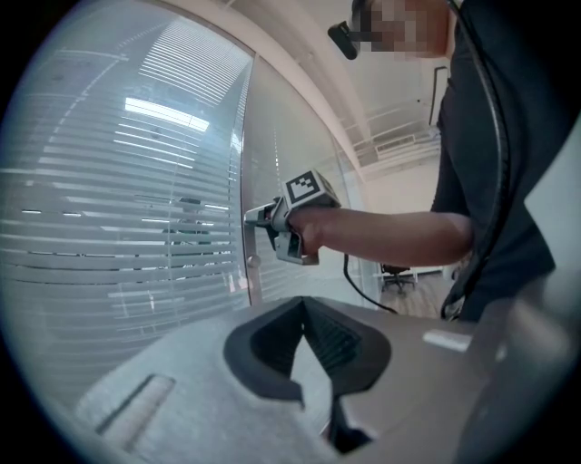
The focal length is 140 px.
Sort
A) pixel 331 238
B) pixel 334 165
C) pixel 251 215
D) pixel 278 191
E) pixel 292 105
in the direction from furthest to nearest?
pixel 334 165 > pixel 292 105 > pixel 278 191 > pixel 251 215 > pixel 331 238

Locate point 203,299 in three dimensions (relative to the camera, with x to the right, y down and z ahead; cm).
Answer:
(-18.3, 14.1, 23.1)

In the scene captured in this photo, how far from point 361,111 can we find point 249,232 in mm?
2821

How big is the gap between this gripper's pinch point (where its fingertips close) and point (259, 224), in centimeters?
20.9

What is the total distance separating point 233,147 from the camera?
1.127 ft

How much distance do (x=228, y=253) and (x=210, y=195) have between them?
140 millimetres

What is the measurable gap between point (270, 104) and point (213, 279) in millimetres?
754

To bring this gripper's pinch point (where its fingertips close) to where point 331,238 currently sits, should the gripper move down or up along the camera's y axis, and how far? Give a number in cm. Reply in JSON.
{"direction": "up", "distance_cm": 4.0}

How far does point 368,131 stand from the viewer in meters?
2.220

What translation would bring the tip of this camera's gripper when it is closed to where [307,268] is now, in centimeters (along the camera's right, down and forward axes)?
(4.1, 9.7, 40.6)

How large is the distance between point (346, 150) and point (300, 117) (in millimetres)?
1248

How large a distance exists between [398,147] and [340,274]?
112.62 inches

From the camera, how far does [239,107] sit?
1.222 ft

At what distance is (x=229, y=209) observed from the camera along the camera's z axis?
312 millimetres

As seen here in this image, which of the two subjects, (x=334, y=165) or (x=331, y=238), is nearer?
(x=331, y=238)

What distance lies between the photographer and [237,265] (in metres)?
0.303

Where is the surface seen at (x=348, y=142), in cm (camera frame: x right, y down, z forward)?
(97.9, -159.5, 217.5)

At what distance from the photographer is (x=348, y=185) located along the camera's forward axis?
51.28 inches

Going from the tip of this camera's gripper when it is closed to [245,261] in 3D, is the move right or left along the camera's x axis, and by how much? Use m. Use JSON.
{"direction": "left", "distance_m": 0.125}

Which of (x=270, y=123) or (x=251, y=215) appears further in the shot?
(x=270, y=123)

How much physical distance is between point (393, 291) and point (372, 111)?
327.8 cm

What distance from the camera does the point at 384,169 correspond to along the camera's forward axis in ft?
8.772

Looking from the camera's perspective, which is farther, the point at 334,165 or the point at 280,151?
the point at 334,165

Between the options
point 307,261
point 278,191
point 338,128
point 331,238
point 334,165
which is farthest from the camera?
point 338,128

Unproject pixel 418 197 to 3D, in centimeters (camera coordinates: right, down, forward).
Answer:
(266.5, -70.2, 231.2)

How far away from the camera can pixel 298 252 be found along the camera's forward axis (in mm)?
222

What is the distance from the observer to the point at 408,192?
8.032ft
